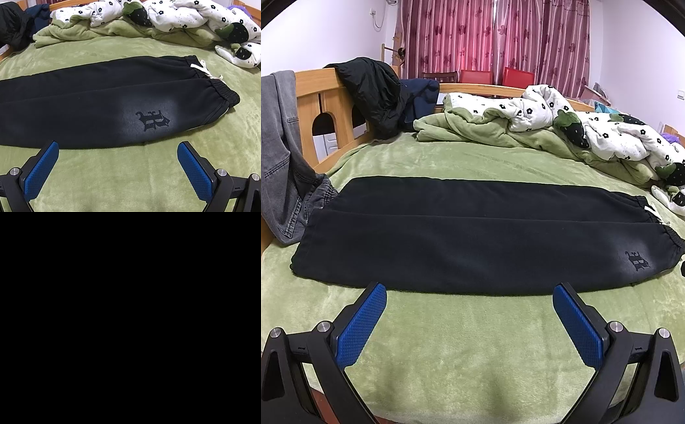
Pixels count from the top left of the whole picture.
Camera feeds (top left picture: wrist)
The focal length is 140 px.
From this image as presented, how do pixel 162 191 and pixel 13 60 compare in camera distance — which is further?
pixel 13 60

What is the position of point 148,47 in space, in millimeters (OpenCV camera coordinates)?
(91, -275, 626)

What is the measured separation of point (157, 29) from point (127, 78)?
0.432m

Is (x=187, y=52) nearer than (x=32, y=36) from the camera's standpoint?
Yes

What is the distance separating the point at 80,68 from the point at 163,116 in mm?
345

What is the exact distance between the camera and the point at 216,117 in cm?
30.2

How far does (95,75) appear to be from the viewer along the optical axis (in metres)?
0.445

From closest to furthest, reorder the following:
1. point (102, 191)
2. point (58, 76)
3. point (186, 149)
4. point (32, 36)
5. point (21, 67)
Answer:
point (186, 149) → point (102, 191) → point (58, 76) → point (21, 67) → point (32, 36)

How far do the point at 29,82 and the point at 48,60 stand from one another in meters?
0.196

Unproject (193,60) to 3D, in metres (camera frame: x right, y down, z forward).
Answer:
(0.236, -0.166, 0.462)

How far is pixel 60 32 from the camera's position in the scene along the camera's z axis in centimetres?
68.6

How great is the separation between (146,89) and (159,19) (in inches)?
18.31

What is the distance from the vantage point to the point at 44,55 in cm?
62.4

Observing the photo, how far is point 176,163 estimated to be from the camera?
0.826 feet

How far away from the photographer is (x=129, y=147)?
278mm

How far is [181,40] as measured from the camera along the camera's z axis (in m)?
0.667

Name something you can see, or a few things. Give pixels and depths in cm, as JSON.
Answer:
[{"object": "white drawstring", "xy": [205, 70], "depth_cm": 41.0}, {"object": "dark logo", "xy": [152, 120], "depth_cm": 30.5}]

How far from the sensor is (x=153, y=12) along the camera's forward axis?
24.38 inches
